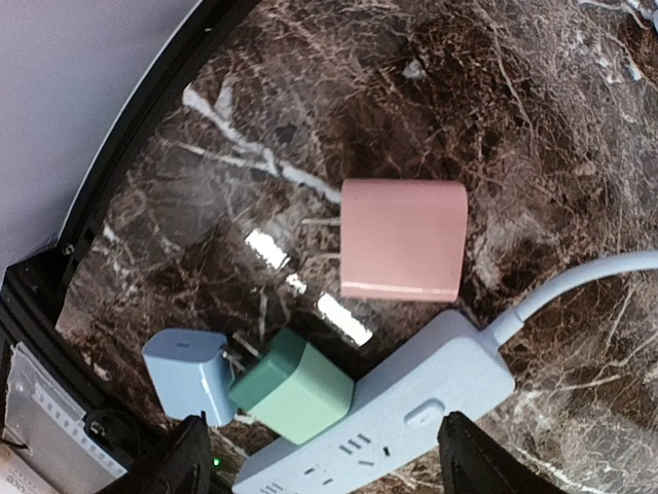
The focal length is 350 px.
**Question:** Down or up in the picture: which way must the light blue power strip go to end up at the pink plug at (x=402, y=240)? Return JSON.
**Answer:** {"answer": "up"}

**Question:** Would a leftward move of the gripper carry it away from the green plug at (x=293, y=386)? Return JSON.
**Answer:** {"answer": false}

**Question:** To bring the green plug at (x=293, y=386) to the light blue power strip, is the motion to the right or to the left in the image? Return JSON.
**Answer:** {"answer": "right"}

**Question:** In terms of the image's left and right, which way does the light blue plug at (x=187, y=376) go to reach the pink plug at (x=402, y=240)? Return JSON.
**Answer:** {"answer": "right"}

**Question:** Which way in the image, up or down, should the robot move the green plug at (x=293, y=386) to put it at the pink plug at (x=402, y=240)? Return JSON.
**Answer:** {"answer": "up"}

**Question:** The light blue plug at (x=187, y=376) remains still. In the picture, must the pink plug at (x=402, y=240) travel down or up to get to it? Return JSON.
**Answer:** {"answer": "down"}

